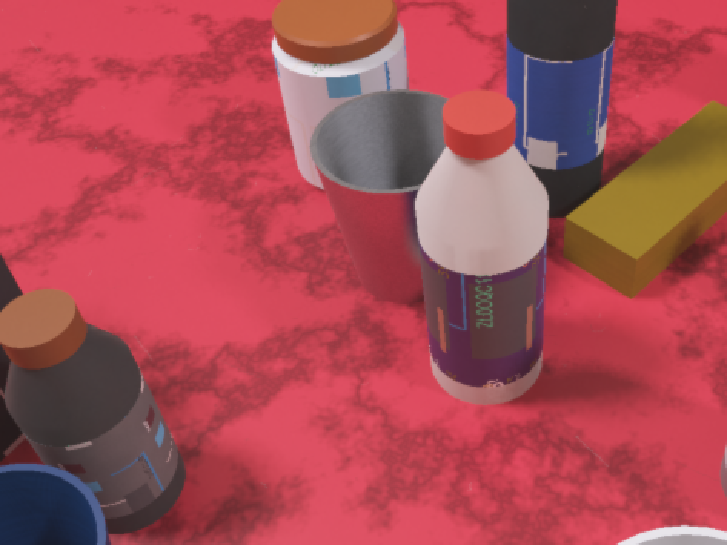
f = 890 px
1. Depth reading at the cup at pixel 385,158? A rough figure will do.
Around 517 millimeters.
2. Which would the camera see as farther away: the point at 33,19 or the bottle at pixel 88,409?
The point at 33,19.
3. If I drew a straight line from the cup at pixel 385,158 to the bottle at pixel 88,409, how long would it be? A rough figure will do.
Around 222 millimeters.
4. Identify whichever of the point at 137,445 and the point at 395,267 lies farther from the camera.
The point at 395,267.
5. What's the distance to the point at 392,312 from the camera position? A rough figure will do.
Around 509 millimeters.
